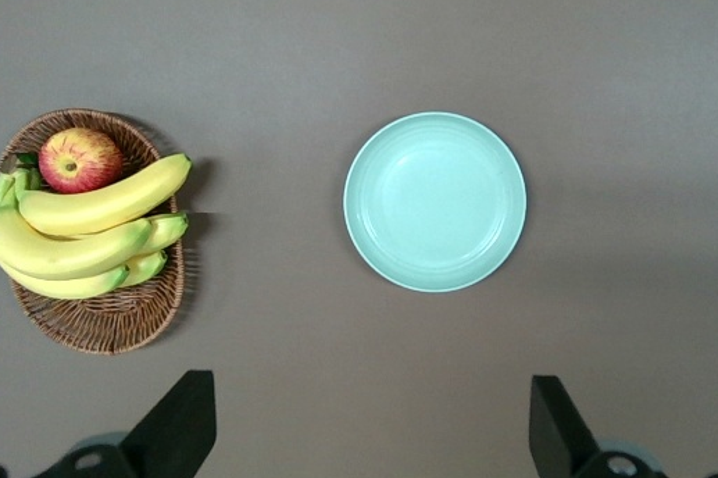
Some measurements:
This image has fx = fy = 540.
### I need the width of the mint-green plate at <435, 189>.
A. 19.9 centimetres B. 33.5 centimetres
A

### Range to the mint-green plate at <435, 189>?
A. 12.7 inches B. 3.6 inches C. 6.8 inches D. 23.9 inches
D

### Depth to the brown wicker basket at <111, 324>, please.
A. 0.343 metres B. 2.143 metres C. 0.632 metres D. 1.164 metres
C

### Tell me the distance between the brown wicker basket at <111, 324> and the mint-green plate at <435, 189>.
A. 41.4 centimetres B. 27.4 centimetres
A

